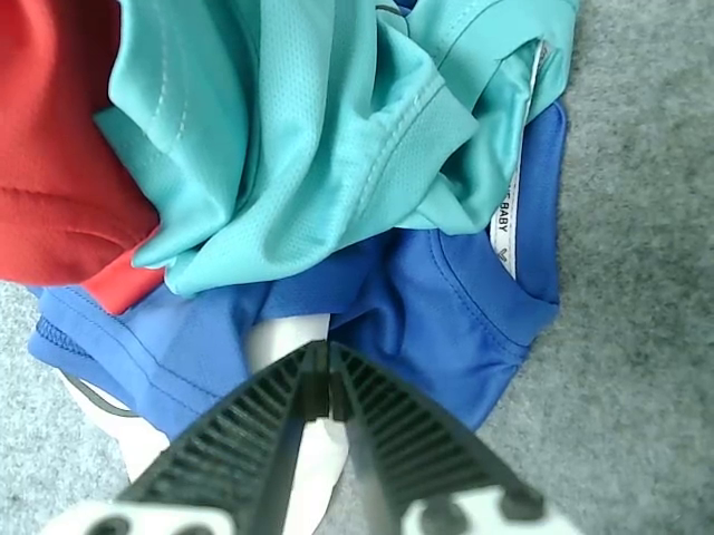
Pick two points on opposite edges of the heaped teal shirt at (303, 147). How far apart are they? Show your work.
Real span ≈ 13.9 cm
Edge pixels: (114, 147), (519, 147)
Apparent span = 519 − 114 = 405 px
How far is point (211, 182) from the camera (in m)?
0.134
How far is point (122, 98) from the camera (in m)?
0.107
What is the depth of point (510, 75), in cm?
18.7
